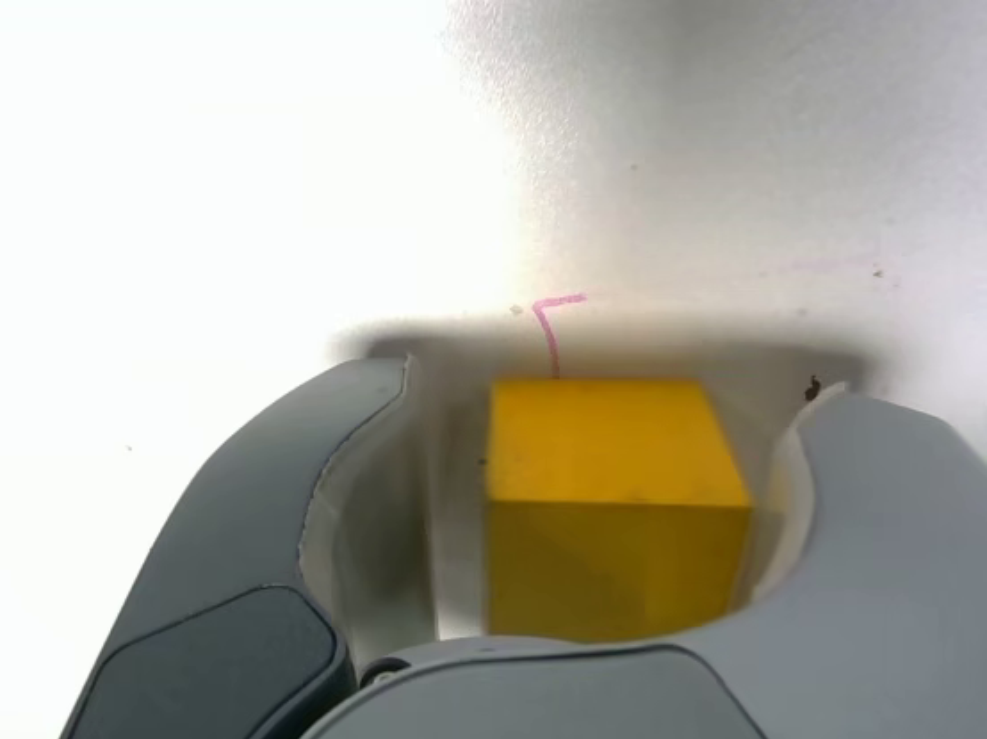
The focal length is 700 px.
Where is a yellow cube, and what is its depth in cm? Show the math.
Position in the image: (617, 490)
Edge pixels: (489, 510), (749, 510)
Span in pixels = 749 - 489 = 260 px
Actual span: about 3.8 cm
Distance from the camera = focal length * actual span / span in pixels = 700 * 3.8 / 260 = 10.2 cm
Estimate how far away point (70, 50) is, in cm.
11.8
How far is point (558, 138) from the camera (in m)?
0.114
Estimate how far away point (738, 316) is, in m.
0.126
